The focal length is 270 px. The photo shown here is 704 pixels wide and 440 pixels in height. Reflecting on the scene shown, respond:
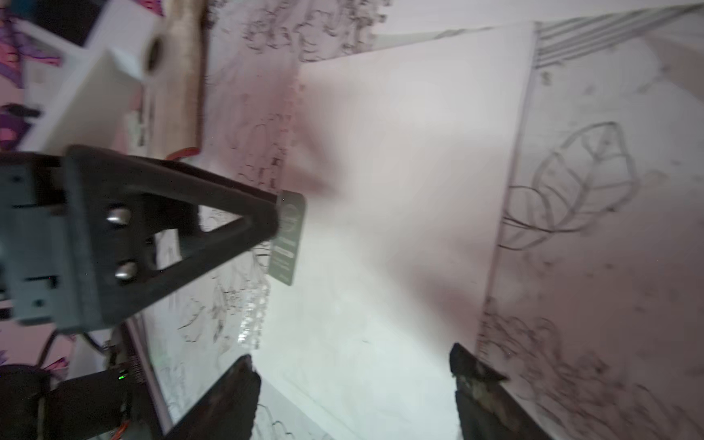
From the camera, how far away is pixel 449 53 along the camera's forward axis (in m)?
0.143

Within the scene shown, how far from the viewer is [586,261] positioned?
0.102 metres

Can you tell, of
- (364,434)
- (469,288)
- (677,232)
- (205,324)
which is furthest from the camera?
(205,324)

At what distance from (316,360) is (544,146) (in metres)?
0.165

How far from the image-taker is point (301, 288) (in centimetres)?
19.1

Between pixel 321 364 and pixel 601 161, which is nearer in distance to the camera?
pixel 601 161

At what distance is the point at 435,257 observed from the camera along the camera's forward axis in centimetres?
13.7

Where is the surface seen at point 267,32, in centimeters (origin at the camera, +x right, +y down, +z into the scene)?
(-7.8, -16.2, 25.1)

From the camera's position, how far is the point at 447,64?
14.3 centimetres

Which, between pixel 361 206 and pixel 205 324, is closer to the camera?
pixel 361 206

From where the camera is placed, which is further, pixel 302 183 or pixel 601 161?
pixel 302 183

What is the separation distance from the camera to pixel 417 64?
0.504 ft

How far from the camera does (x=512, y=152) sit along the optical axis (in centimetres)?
12.1

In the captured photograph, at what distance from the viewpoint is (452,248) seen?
13.2 centimetres

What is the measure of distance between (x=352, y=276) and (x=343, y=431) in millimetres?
83

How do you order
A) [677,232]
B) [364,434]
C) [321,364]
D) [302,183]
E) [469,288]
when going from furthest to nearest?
[302,183]
[321,364]
[364,434]
[469,288]
[677,232]

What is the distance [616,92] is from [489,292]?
0.087 m

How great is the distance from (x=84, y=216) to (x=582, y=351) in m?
0.187

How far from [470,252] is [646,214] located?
2.35 inches

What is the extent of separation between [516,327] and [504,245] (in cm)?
3.2

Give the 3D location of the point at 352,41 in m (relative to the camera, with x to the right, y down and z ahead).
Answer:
(0.000, -0.115, 0.187)

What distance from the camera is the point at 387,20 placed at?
0.170 meters

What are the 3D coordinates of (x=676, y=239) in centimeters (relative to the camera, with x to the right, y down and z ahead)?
(10.7, 0.6, 8.9)
